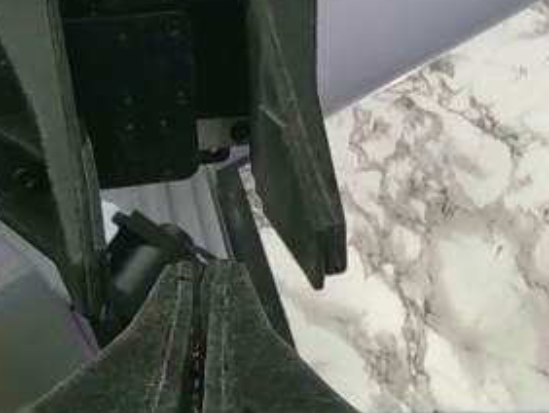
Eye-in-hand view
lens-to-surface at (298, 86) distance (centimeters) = 17.3
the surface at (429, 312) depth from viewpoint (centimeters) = 55.4
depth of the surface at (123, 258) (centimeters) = 51.0
